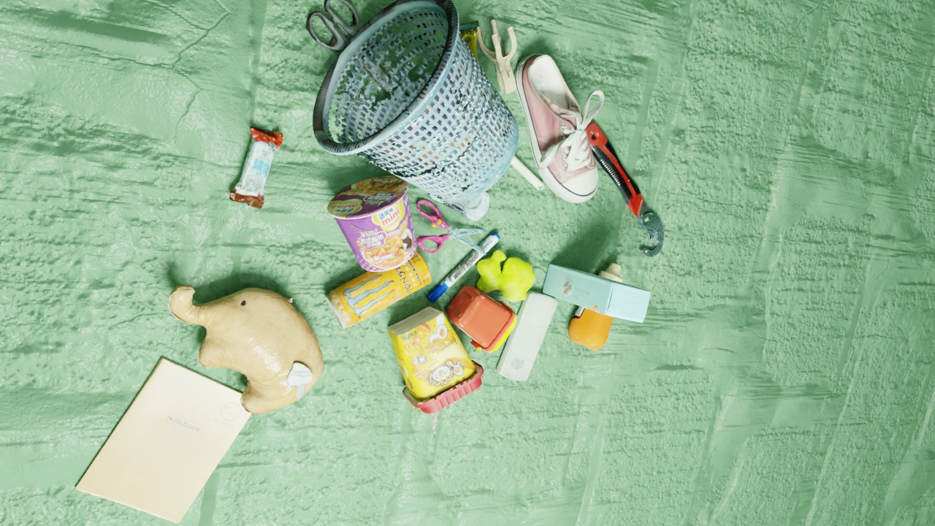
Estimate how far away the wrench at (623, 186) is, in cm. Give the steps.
Edges: (596, 123), (659, 252)
Actual size across the view: about 23.8 cm
Apparent size = sqrt((659 - 596)^2 + (252 - 123)^2) = 144 px
Focal length: about 670 px
Depth = focal length * actual size / apparent size = 670 * 23.8 / 144 = 110.7 cm
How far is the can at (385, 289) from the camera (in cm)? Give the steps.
Edges: (333, 312), (426, 262)
Actual size across the view: about 15.0 cm
Apparent size = sqrt((426 - 333)^2 + (312 - 262)^2) = 106 px
Depth = focal length * actual size / apparent size = 670 * 15.0 / 106 = 94.8 cm
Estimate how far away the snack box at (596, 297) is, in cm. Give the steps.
Edges: (545, 278), (647, 308)
Actual size across the view: about 16.5 cm
Apparent size = sqrt((647 - 545)^2 + (308 - 278)^2) = 106 px
Depth = focal length * actual size / apparent size = 670 * 16.5 / 106 = 104.3 cm
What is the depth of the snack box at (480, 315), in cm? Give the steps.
Edges: (455, 295), (506, 338)
Actual size across the view: about 10.2 cm
Apparent size = sqrt((506 - 455)^2 + (338 - 295)^2) = 67 px
Depth = focal length * actual size / apparent size = 670 * 10.2 / 67 = 102.0 cm
